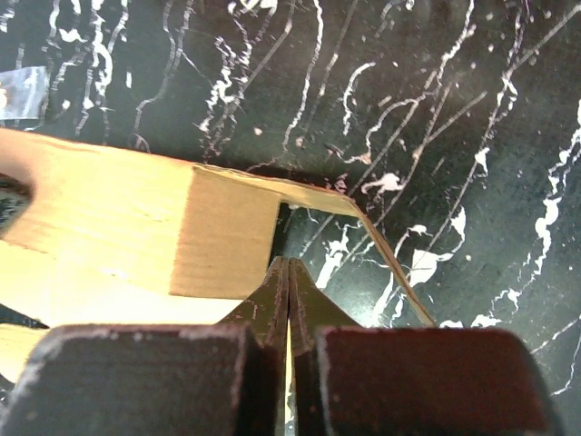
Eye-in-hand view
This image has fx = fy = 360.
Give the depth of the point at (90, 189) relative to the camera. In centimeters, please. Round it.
14 centimeters.
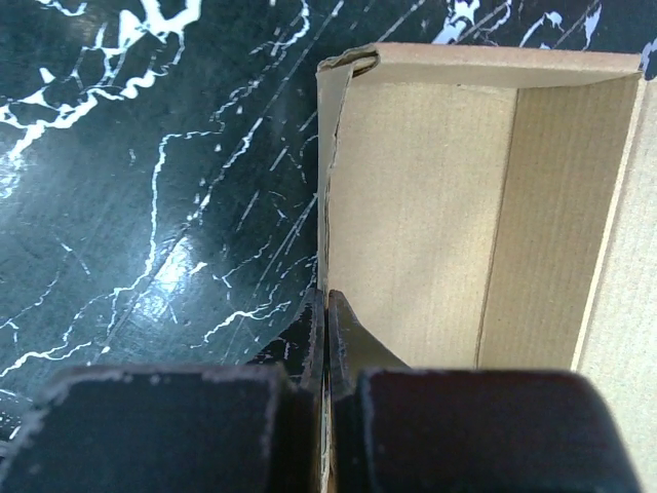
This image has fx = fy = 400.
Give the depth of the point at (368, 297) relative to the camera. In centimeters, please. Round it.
19 centimeters.
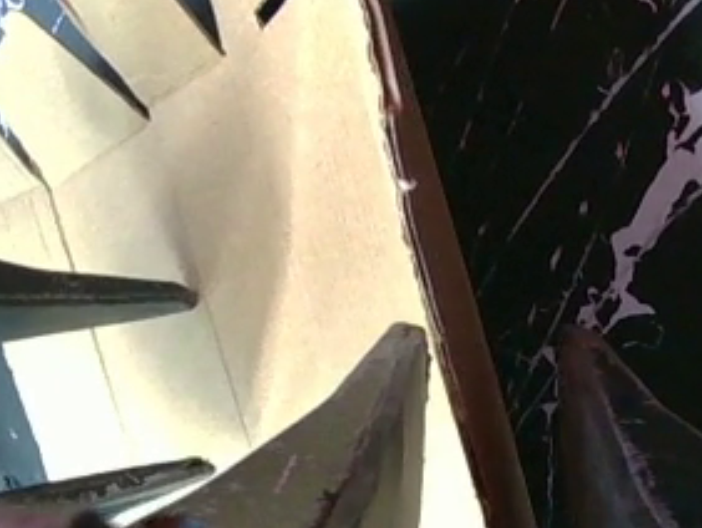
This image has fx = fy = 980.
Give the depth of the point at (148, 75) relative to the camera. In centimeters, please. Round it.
28 centimeters.
